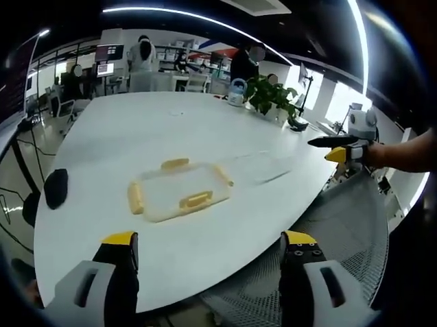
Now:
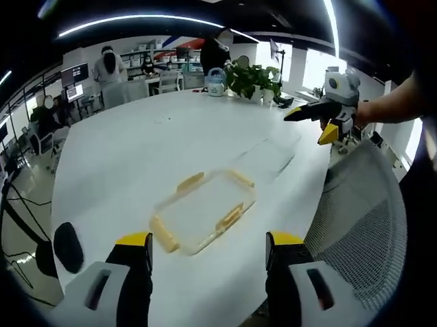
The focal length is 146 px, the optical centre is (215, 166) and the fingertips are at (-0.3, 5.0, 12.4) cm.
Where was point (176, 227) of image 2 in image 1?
[148, 197]
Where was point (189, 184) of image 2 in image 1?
[174, 165]
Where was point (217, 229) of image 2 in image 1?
[180, 206]
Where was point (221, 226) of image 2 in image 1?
[186, 206]
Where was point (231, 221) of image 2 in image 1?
[197, 205]
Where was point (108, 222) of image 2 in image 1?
[96, 178]
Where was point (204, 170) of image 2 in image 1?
[190, 158]
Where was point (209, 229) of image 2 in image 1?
[175, 206]
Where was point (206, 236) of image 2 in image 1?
[170, 211]
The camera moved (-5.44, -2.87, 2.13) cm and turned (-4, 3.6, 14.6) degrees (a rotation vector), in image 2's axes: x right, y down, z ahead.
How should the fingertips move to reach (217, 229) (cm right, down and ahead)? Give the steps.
Same point in image 1: (180, 206)
Lens distortion: small
Without the rotation = (180, 206) rotated by (4, -3.6, -14.6) degrees = (181, 204)
Shift in x = 181 - 217 = -36 px
Pixels from centre = 181 - 215 = -34 px
Depth = (focal length · move right - pixels from centre · move ahead) / shift = (146 · (-5.44) - (-34) · 2.13) / (-36) = (-794.24 - (-72.42)) / (-36) = -721.82 / (-36) = 20.1 cm
Right of the camera ≈ 0.2 cm
Down from the camera ≈ 9.3 cm
Offset = (right, down, depth) - fingertips = (0.2, 9.3, 20.1) - (-0.3, 5.0, 12.4) = (0.5, 4.3, 7.7) cm
Between the fingers? no
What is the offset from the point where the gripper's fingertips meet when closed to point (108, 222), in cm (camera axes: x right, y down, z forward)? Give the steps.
Same point in image 1: (96, 178)
Lens distortion: too large to triangulate
Depth by eye ≈ 19.2 cm
Right of the camera ≈ -18.9 cm
Down from the camera ≈ 9.9 cm
Offset = (right, down, depth) - fingertips = (-18.9, 9.9, 19.2) - (-0.3, 5.0, 12.4) = (-18.6, 4.9, 6.8) cm
Between the fingers? no
